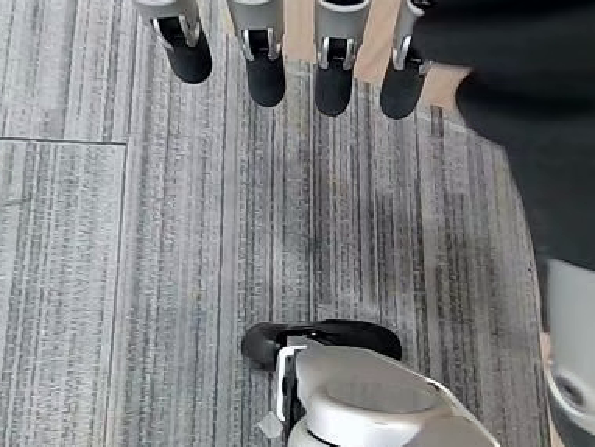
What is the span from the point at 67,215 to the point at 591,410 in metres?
0.601

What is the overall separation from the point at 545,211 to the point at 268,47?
11.6 centimetres

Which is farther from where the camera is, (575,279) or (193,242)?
(193,242)

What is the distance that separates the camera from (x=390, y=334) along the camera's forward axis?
587mm

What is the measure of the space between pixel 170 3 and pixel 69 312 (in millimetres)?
521

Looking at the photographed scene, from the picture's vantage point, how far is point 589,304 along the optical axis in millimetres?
77

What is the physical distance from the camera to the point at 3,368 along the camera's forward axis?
0.550m

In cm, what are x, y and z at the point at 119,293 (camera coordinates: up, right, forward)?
(-8.4, -21.2, 58.1)

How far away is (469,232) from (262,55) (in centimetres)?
54.7

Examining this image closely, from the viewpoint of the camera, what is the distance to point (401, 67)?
0.508 feet

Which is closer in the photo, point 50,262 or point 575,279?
point 575,279

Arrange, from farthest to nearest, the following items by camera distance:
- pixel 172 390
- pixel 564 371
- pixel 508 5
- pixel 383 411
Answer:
pixel 172 390 > pixel 383 411 > pixel 564 371 > pixel 508 5

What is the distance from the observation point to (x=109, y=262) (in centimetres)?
58.6

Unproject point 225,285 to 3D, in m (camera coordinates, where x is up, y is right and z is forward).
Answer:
(-0.077, -0.089, 0.598)

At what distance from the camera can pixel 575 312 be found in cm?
8.0

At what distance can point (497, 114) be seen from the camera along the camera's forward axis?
0.070m

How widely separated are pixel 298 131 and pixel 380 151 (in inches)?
4.55

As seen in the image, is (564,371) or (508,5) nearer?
(508,5)

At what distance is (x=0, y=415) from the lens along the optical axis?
54.1 cm

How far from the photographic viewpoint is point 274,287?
23.79 inches

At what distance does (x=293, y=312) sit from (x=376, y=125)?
277 mm

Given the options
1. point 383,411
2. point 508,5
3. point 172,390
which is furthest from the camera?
point 172,390

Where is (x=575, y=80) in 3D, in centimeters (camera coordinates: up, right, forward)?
(1.7, 3.4, 5.9)
